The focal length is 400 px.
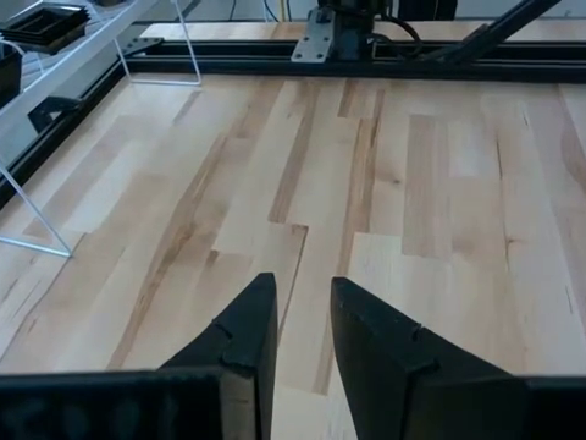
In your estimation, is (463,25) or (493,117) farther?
(463,25)

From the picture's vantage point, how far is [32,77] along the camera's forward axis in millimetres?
327

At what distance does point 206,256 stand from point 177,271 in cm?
3.1

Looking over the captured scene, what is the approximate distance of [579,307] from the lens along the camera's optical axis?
1.034 ft

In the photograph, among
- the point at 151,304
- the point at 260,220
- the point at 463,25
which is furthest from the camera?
the point at 463,25

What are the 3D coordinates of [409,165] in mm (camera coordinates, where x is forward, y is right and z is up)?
(435, 125, 59)

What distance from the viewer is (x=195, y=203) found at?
1.386 feet

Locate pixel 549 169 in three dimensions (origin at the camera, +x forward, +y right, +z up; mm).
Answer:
(416, 261, 52)

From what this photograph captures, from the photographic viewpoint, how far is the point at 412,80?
1.792 feet

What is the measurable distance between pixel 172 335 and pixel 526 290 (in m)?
0.29

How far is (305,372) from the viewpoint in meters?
0.29

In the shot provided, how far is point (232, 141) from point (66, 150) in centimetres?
22.5

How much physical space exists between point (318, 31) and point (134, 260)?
450 mm

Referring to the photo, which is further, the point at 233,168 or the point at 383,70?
the point at 383,70

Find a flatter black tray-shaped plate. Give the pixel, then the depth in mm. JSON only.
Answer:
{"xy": [47, 20], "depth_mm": 381}

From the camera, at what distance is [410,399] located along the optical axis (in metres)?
0.06

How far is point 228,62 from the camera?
590 millimetres

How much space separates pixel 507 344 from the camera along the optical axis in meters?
0.30
